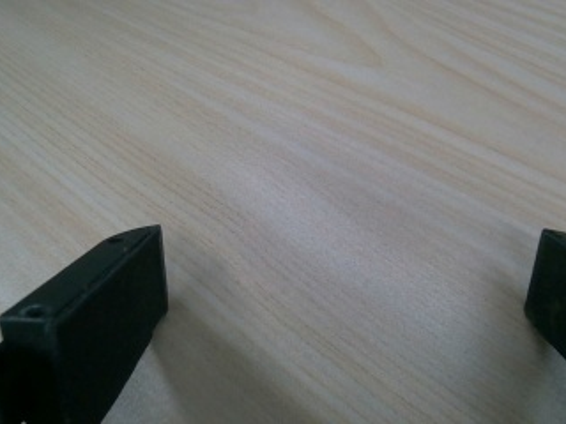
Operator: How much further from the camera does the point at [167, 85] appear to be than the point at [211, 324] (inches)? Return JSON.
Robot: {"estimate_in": 1.5}
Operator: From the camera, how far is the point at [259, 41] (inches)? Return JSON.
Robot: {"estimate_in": 5.7}
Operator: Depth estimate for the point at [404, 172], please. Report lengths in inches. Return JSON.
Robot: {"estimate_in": 4.5}
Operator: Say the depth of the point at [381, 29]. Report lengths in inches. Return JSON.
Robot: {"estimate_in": 5.7}
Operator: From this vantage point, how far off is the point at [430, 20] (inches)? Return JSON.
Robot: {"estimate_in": 5.8}
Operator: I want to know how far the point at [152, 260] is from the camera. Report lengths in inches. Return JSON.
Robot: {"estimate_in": 3.0}
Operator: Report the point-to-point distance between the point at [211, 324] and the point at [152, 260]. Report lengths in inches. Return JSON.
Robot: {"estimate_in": 1.1}
